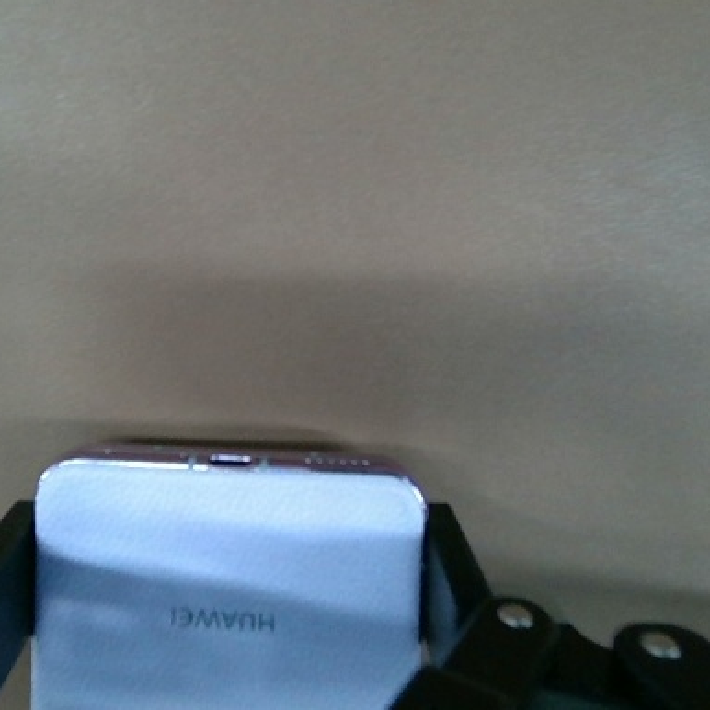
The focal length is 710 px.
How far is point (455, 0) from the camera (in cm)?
15.5
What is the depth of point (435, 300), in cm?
16.1
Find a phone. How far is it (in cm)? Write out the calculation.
Location: (214, 576)
Endpoints: (37, 577), (420, 577)
Size in the image = 420 − 37 = 383 px
True size ≈ 7.4 cm
Distance from the camera = focal length × true size / size in the image = 710 × 7.4 / 383 = 13.7 cm
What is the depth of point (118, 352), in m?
0.159
